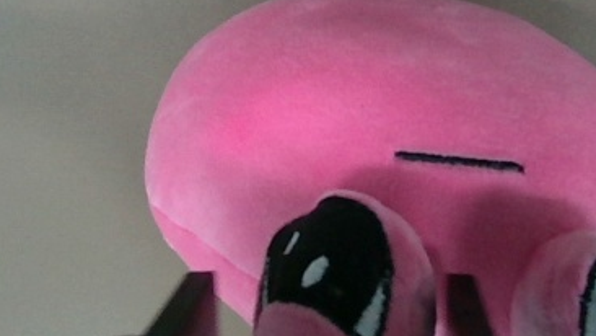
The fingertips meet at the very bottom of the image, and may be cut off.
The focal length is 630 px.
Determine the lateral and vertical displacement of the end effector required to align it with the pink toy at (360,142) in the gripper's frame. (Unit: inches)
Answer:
Right by 0.3 inches, up by 1.8 inches
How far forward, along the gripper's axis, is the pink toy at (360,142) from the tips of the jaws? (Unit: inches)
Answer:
0.6 inches
